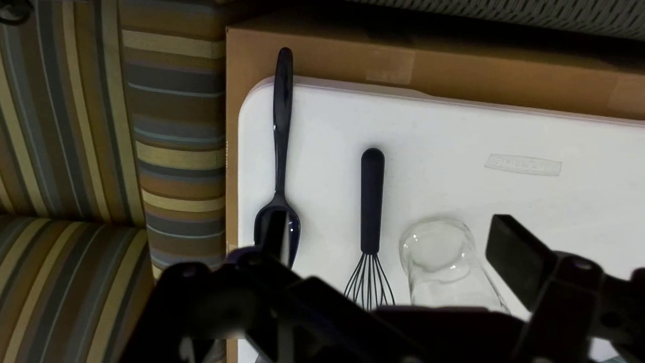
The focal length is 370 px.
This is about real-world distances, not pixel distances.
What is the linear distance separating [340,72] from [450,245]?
0.236 m

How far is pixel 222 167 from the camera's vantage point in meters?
0.510

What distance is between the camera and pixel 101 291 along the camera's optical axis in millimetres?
687

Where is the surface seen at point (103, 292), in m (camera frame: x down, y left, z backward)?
(0.202, 0.407, -0.685)

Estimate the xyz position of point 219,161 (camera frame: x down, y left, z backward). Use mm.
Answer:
(-31, 141, -504)

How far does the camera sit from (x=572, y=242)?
0.437 m

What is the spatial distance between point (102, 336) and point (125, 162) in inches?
12.63

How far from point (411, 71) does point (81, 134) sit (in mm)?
638

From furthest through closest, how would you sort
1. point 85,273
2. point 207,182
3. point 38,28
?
point 85,273, point 38,28, point 207,182

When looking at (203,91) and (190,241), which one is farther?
(190,241)

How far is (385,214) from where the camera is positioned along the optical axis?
1.414 ft

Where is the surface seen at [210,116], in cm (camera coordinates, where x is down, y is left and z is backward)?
(-8.6, 14.3, -47.0)

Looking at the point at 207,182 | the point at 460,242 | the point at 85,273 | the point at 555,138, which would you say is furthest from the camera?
the point at 85,273

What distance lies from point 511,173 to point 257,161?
0.279 metres

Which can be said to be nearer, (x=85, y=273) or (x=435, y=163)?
(x=435, y=163)

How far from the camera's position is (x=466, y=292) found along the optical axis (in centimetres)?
45.5

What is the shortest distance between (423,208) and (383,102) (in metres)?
0.132

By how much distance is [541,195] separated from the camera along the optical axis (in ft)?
1.350

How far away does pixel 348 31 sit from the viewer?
0.434 m

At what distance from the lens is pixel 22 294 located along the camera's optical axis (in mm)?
677

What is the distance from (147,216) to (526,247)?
53.8cm

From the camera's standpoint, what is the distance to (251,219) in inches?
17.74

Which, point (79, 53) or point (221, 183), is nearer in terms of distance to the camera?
point (221, 183)
